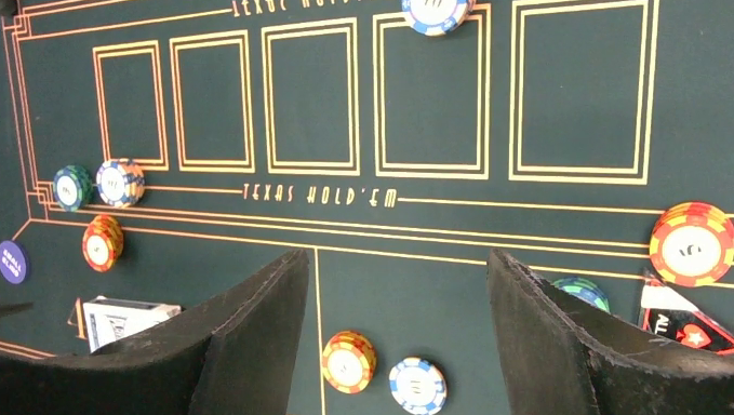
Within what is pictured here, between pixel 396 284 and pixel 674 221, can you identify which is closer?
pixel 674 221

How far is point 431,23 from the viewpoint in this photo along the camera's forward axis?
0.272m

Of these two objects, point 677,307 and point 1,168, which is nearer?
point 677,307

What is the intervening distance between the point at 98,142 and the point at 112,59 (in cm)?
7.7

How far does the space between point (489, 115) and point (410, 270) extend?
12.0 centimetres

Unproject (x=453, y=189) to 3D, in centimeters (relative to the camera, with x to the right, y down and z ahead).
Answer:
(5.8, -1.2, 30.7)

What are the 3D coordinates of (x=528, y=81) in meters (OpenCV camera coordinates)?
(0.098, -0.076, 0.276)

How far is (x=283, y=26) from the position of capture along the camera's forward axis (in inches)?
13.48

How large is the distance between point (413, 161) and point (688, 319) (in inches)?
7.43

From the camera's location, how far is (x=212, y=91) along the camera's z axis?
38.0 centimetres

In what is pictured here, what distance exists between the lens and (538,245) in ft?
0.949

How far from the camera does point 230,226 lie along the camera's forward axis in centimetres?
39.4

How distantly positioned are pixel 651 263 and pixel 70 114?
0.499 metres

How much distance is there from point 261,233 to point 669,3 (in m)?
0.314

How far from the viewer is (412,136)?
1.030ft

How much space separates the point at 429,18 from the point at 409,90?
0.051 m

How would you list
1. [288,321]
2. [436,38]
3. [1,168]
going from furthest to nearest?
[1,168]
[436,38]
[288,321]

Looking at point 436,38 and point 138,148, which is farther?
point 138,148

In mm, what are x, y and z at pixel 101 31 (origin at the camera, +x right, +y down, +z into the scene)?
(-232, -154, 422)

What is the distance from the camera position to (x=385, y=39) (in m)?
0.311

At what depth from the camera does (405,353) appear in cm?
34.3

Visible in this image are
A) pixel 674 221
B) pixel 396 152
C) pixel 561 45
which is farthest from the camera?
pixel 396 152

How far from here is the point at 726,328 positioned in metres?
0.250
